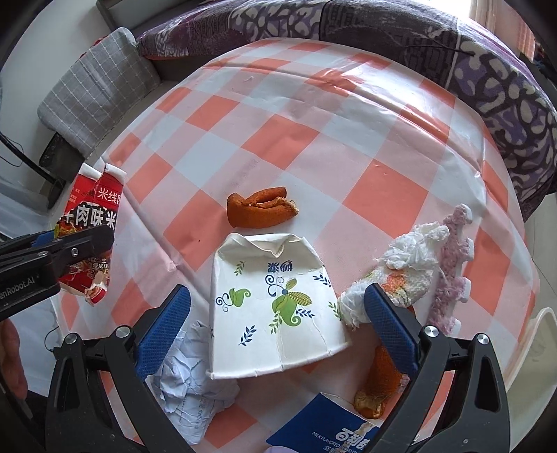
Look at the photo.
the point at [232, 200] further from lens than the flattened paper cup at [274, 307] Yes
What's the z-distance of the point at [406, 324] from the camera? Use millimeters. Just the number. 70
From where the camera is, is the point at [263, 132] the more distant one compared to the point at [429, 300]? Yes
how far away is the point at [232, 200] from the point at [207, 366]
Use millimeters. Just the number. 116
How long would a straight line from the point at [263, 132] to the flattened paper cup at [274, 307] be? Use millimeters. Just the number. 164
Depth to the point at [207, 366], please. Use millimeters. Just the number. 102
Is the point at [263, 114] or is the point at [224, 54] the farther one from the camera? point at [224, 54]
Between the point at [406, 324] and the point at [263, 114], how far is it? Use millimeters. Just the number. 225
